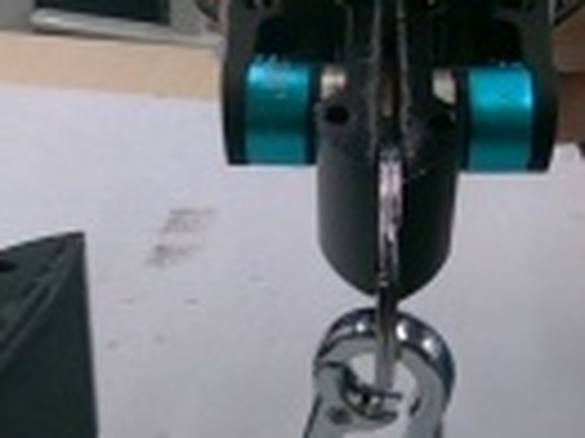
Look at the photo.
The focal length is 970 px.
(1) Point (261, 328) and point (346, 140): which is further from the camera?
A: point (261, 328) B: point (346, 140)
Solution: A
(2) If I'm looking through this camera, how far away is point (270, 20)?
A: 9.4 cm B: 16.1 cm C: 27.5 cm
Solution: B
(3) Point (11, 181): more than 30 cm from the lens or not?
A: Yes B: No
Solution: A
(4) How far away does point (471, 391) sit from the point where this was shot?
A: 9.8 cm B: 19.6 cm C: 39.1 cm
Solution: C
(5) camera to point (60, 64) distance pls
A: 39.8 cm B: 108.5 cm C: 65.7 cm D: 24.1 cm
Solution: C
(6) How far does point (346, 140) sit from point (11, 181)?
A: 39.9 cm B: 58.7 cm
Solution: A
